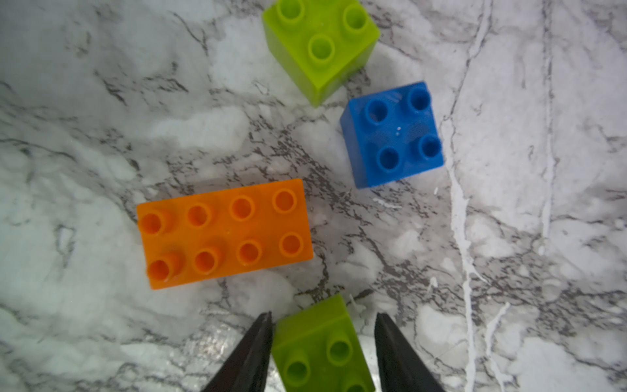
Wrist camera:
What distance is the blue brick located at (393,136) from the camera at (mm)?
78
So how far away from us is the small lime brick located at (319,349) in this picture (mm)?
72
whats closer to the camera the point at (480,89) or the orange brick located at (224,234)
orange brick located at (224,234)
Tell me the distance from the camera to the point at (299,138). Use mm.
90
